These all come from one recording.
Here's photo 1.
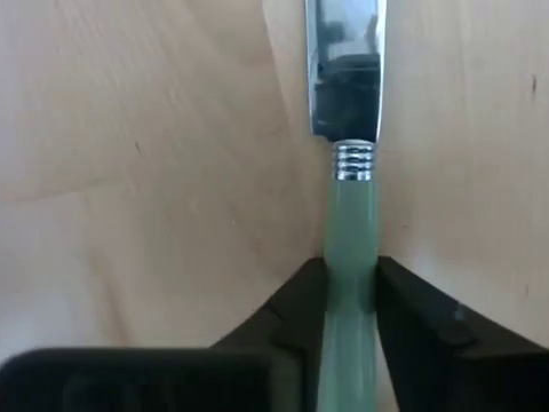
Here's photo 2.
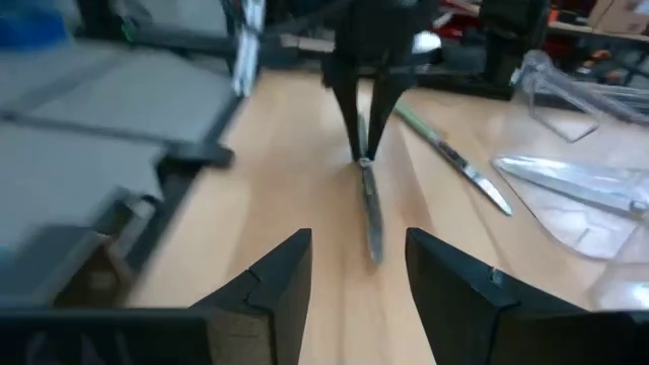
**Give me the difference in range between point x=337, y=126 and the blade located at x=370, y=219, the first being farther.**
11.9 centimeters

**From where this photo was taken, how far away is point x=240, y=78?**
40.7 centimeters

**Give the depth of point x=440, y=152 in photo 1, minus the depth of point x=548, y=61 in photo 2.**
-19.0 centimeters

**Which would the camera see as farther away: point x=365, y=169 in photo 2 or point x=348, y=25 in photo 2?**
point x=365, y=169 in photo 2

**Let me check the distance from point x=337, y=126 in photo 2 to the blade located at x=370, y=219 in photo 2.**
15.0 centimeters

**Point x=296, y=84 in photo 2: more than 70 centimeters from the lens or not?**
no

